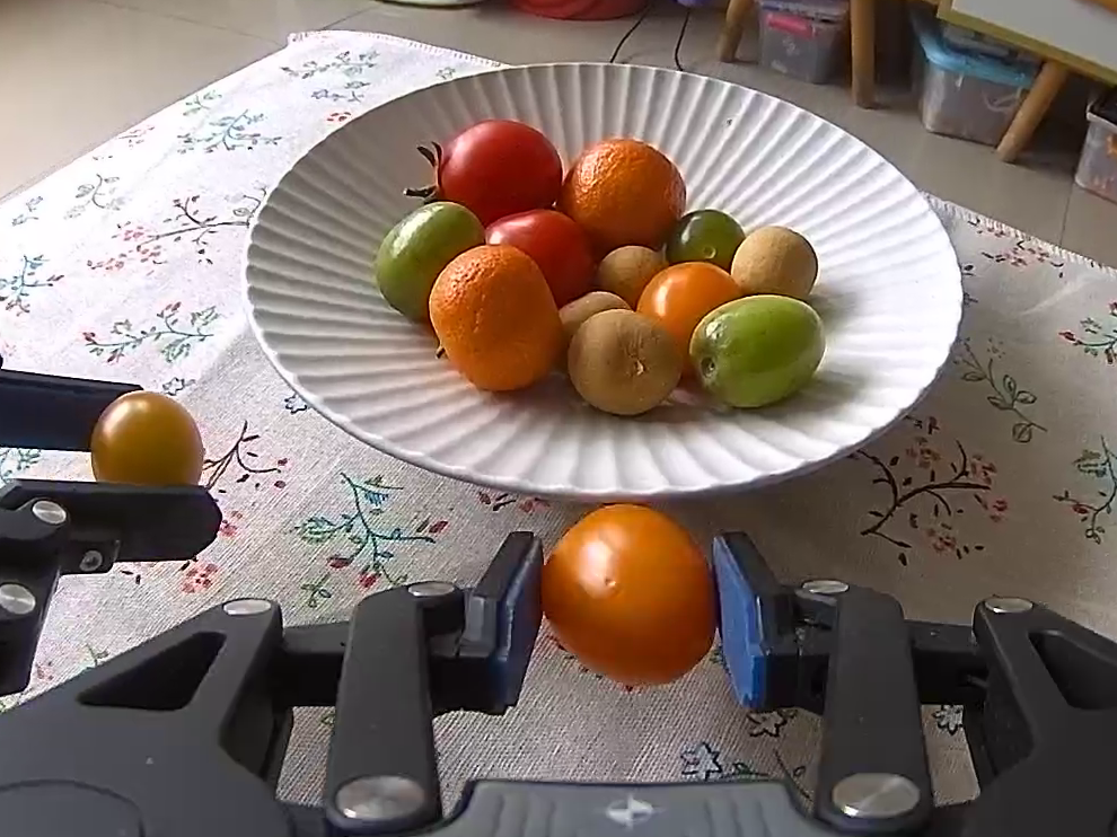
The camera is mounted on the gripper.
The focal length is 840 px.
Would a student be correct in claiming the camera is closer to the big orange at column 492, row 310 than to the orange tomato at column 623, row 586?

No.

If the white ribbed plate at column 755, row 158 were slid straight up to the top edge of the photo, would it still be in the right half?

Yes.

